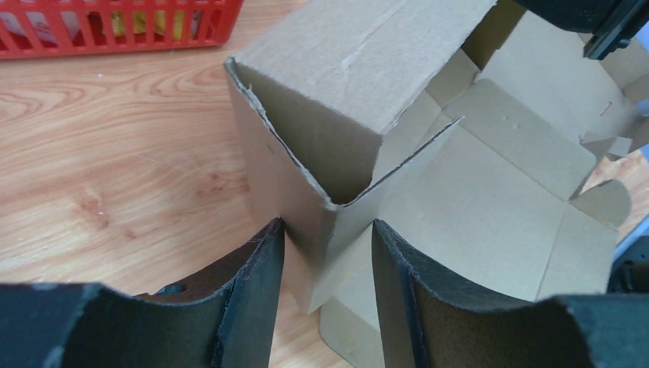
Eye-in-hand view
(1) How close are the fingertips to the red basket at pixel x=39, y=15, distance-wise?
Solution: 246 millimeters
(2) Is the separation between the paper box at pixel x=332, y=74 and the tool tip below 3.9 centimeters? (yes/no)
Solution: no
